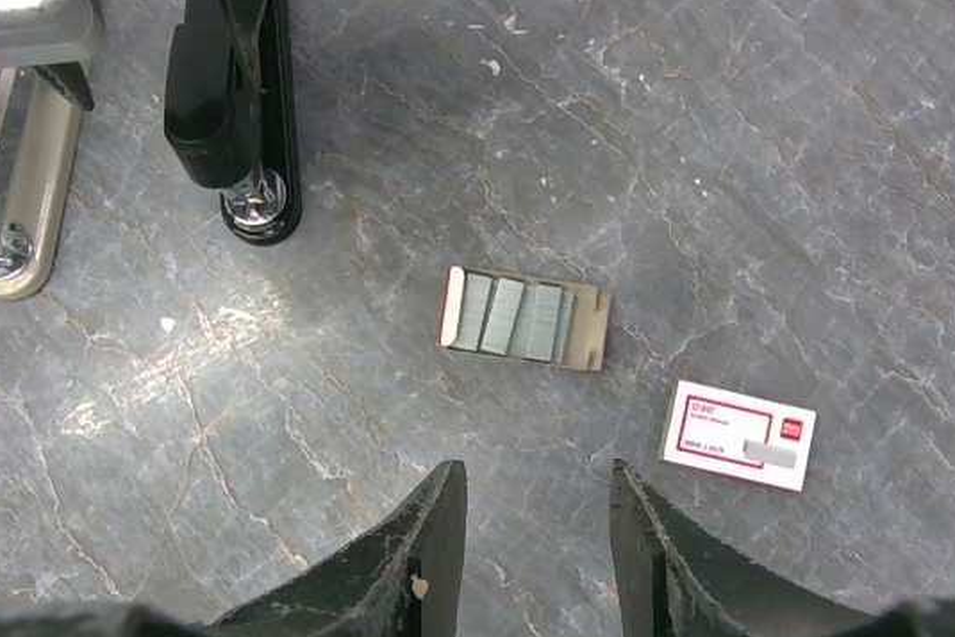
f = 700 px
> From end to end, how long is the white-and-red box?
71 mm or so.
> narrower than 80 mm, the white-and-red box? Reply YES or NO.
YES
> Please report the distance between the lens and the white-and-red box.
Close to 330 mm.
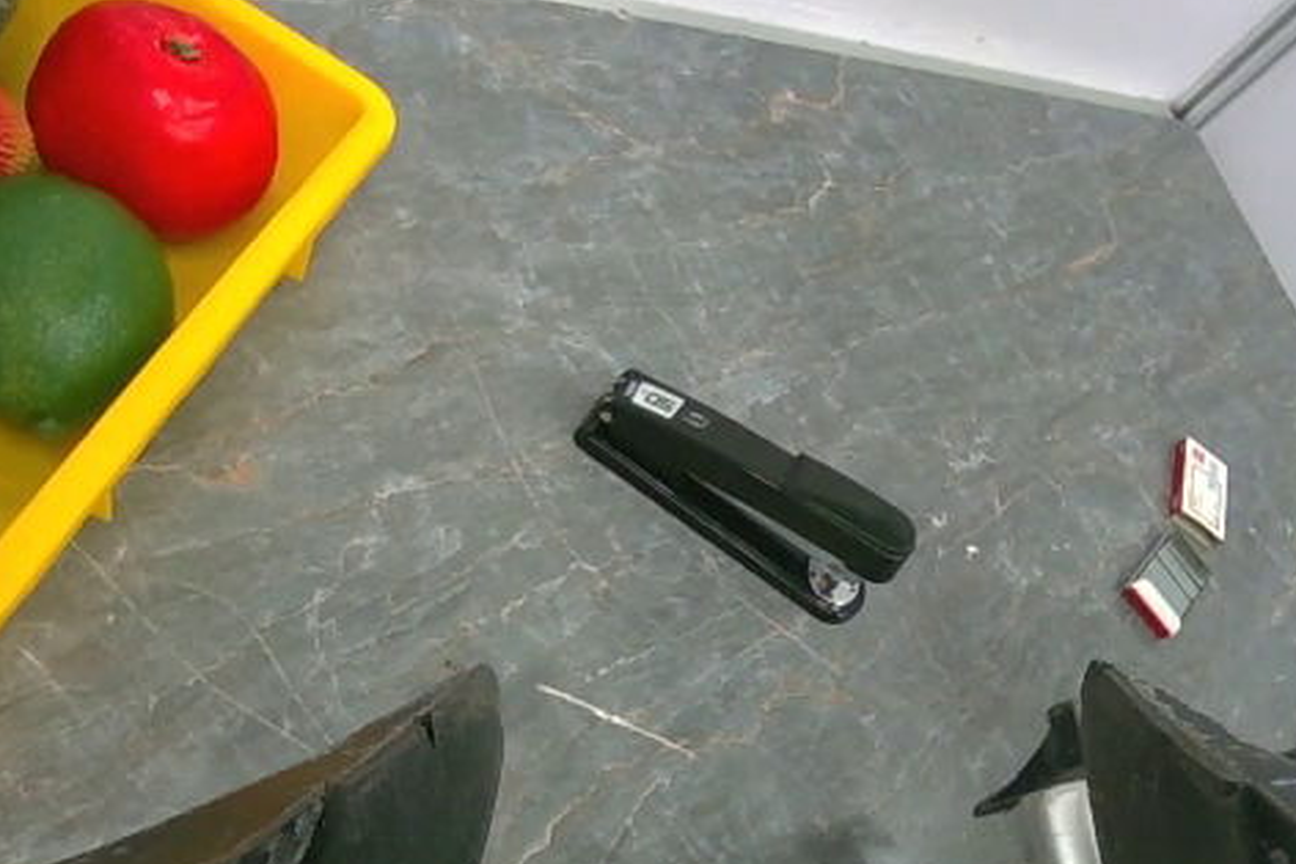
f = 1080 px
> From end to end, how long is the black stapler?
143 mm or so.
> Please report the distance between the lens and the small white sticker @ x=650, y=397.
Close to 454 mm.
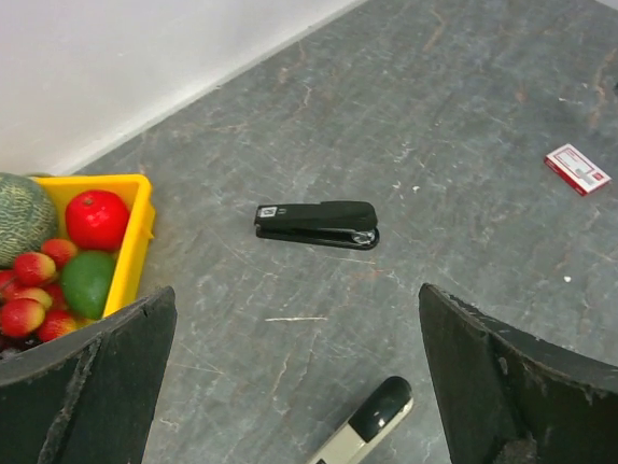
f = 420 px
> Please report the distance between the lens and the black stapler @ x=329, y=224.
Close to 484 mm.
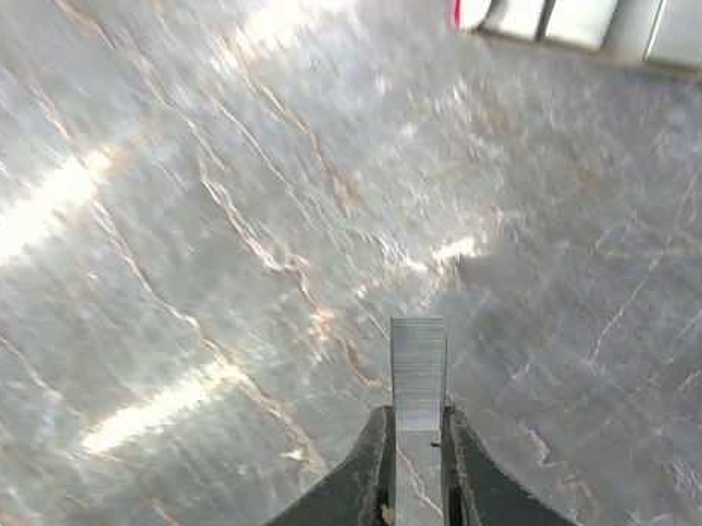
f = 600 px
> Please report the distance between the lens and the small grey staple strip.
Close to 134 mm.
